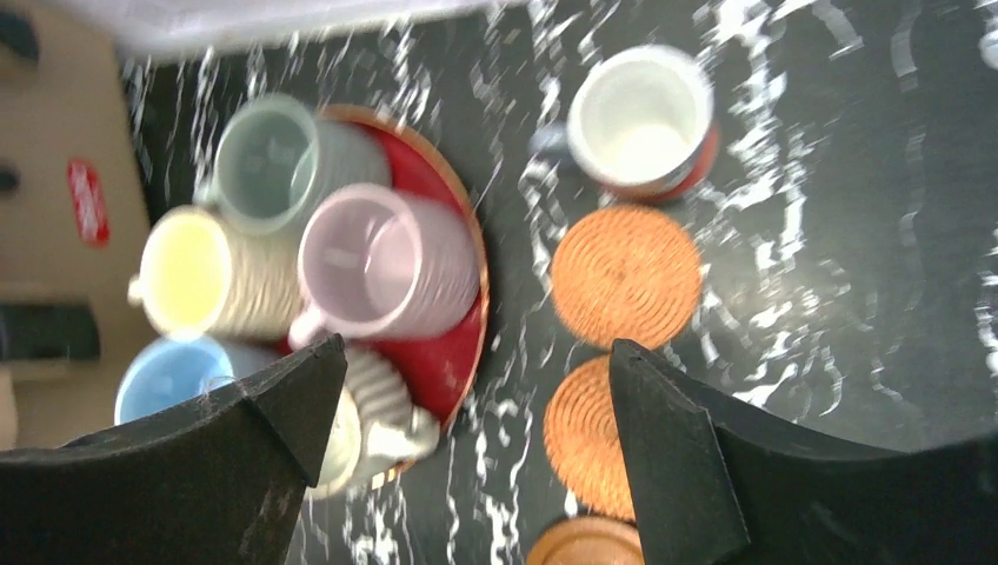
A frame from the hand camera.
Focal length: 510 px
(1) Compared to 2 inches, is the cup seen at x=386, y=250 wider?
Solution: Yes.
(2) How far is the cup seen at x=386, y=250 from me, looking through this camera (inches)?
Solution: Maybe 14.4 inches.
(3) So how far is the woven coaster seen at x=625, y=270 from the cup seen at x=386, y=250 (inches)?
Solution: approx 6.6 inches
